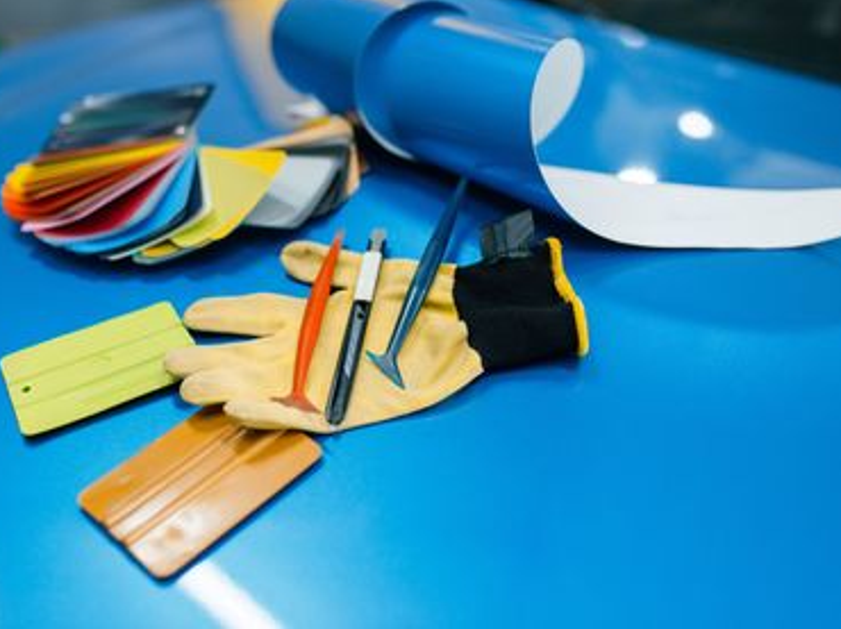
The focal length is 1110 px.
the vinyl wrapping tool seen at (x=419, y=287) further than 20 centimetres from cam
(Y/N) Y
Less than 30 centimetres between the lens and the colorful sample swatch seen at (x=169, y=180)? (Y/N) N
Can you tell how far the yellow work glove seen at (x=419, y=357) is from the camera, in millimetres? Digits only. 551
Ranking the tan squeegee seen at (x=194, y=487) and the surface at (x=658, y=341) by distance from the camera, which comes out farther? surface at (x=658, y=341)
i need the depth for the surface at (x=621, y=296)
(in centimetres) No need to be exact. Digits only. 59
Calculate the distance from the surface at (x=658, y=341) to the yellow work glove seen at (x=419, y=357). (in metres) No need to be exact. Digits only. 0.12
